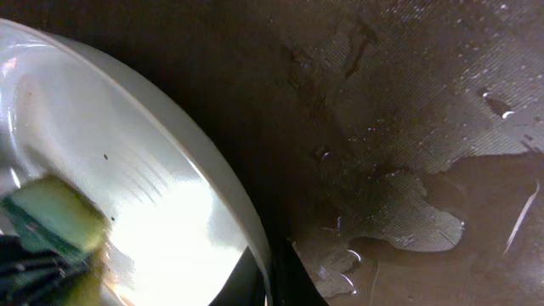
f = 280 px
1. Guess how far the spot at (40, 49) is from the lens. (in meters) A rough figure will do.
0.11 meters
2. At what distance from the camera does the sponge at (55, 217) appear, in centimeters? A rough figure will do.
14 centimeters
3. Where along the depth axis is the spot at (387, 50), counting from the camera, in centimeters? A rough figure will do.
6 centimeters
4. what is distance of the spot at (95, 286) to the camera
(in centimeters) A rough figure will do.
16 centimeters
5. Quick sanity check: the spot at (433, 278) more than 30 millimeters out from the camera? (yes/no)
Yes
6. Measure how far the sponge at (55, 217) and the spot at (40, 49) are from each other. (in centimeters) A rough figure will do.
8 centimeters
